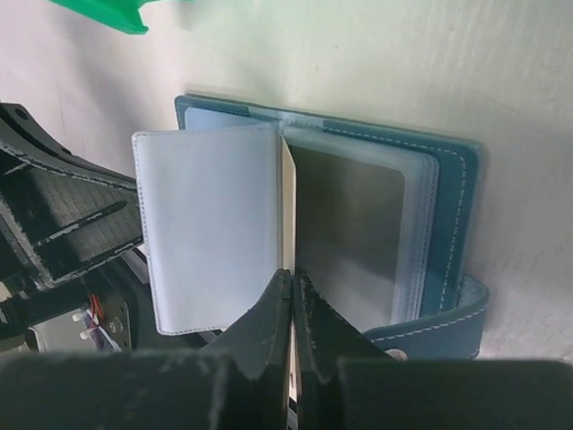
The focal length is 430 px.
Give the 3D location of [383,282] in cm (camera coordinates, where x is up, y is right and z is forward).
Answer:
(-2.4, 3.5, 15.0)

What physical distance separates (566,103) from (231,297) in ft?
0.426

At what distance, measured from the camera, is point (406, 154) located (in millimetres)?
128

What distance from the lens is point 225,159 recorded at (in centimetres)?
15.9

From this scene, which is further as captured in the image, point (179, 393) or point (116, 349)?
point (116, 349)

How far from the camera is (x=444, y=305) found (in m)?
0.137

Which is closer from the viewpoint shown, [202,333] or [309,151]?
[309,151]

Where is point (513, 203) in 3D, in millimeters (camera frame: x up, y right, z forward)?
(3, 63, 117)

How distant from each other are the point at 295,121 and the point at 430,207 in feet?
0.218

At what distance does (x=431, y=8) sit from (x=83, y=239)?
0.655 ft

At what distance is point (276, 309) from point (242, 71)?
0.120 m

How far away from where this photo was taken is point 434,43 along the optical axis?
0.122m

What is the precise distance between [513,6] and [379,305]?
0.100 m

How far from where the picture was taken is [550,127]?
105 millimetres

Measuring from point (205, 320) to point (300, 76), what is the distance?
10.3cm

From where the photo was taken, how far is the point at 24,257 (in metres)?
0.220

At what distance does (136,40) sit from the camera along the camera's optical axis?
0.808 feet

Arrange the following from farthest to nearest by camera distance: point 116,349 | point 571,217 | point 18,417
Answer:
1. point 116,349
2. point 571,217
3. point 18,417

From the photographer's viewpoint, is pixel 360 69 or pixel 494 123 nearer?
pixel 494 123

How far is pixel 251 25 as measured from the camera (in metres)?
0.175

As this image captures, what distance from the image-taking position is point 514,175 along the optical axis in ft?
0.376

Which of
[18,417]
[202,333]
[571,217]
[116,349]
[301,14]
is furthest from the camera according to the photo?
[116,349]

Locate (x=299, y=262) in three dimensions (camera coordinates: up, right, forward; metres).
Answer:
(-0.021, 0.006, 0.189)
